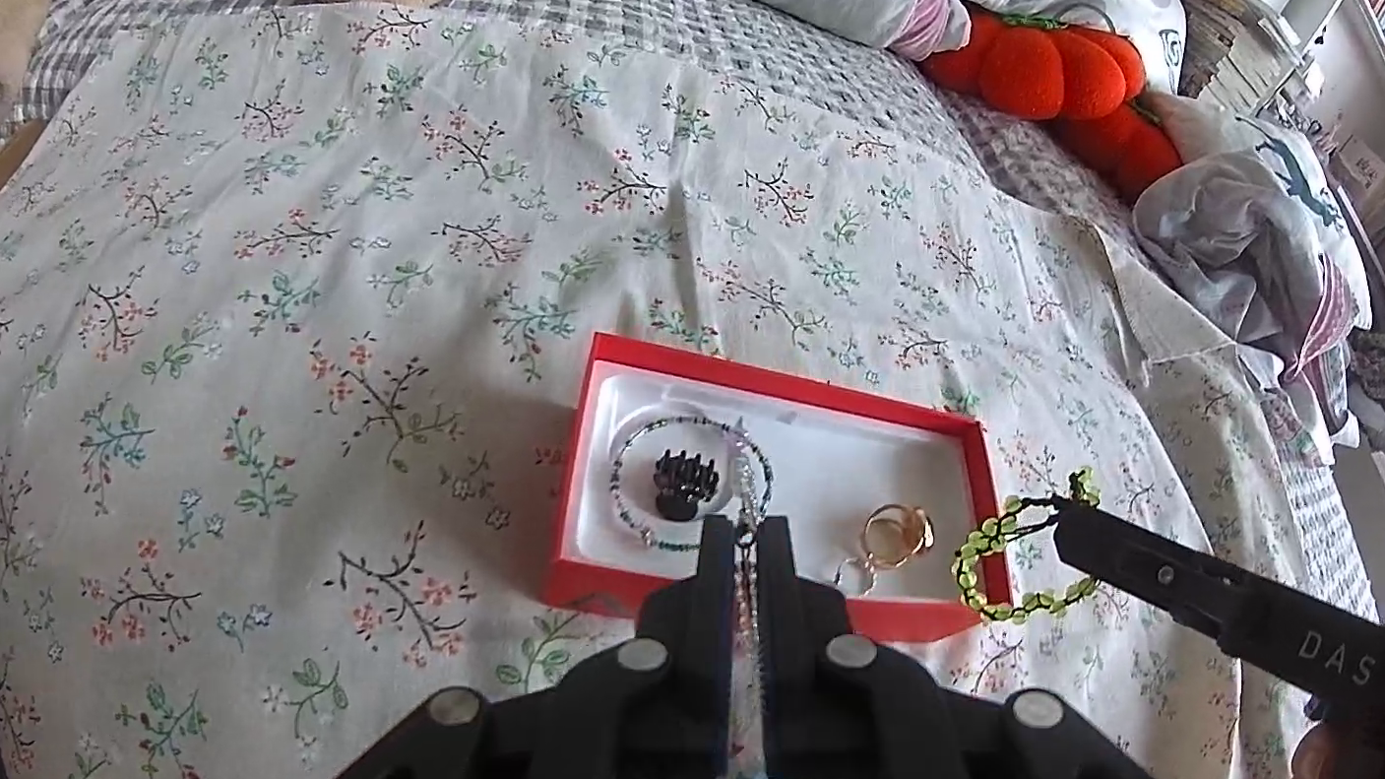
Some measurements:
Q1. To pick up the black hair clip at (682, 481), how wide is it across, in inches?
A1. Best guess: 0.9 inches.

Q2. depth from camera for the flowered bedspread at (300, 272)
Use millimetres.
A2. 239 millimetres from the camera.

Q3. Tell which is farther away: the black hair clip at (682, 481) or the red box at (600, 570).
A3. The black hair clip, by depth.

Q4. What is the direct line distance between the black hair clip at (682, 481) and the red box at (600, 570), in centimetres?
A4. I'd say 4.7 centimetres.

